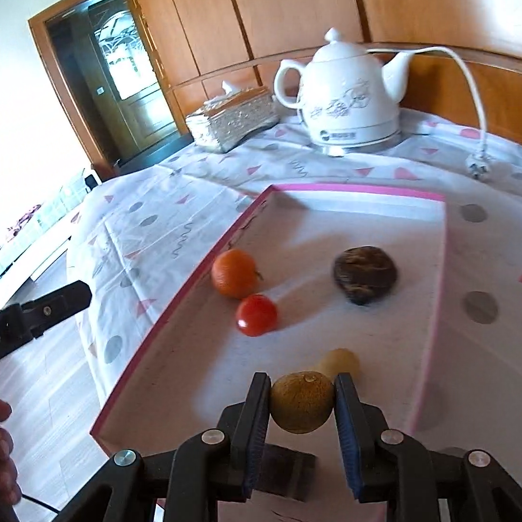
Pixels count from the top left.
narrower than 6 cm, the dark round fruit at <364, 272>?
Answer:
Yep.
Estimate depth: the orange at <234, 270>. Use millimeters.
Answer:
Approximately 220 mm.
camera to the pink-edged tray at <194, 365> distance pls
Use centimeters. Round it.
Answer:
Approximately 21 cm.
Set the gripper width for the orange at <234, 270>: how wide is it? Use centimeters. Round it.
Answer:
Approximately 4 cm.
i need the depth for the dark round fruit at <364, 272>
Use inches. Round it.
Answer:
Approximately 8 in.
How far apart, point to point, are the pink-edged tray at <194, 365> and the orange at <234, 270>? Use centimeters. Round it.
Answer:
Approximately 8 cm.
